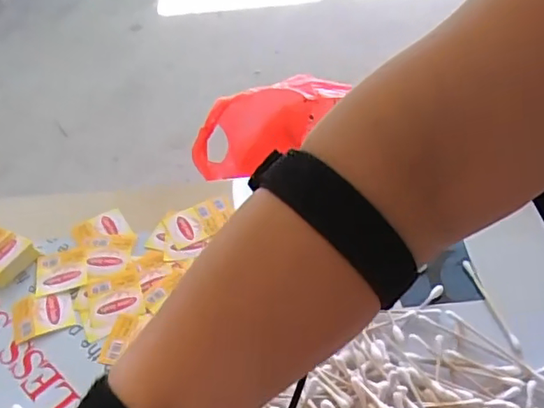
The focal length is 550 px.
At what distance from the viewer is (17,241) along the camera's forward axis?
1.419 ft

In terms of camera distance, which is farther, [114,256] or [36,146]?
[36,146]

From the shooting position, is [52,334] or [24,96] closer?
[52,334]

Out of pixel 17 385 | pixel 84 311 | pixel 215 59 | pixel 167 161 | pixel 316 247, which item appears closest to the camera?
pixel 316 247

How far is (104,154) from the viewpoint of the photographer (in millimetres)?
1274

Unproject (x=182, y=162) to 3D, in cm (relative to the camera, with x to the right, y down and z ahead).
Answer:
(-20.0, -9.3, 123.0)

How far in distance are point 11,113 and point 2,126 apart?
0.038 m

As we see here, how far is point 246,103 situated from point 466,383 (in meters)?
0.694

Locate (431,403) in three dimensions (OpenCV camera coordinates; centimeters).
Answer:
(9.4, 11.7, 32.6)

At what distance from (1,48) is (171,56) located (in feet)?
1.848

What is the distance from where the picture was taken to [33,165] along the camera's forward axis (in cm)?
128.5

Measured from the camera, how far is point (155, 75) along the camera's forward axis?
1563mm

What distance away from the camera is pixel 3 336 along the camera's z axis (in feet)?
1.279

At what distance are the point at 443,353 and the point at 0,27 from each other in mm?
1786

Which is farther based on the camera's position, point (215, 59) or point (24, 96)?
point (215, 59)

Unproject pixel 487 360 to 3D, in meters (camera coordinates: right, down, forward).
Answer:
(0.136, 0.098, 0.350)

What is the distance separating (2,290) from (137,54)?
1.330 metres

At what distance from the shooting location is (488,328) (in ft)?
1.215

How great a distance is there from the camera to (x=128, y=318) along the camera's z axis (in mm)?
393

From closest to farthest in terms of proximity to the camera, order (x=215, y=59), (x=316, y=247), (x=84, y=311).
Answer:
(x=316, y=247) → (x=84, y=311) → (x=215, y=59)

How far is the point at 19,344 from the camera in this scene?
0.384 m

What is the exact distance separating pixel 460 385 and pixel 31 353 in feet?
0.936

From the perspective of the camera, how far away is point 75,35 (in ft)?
5.567
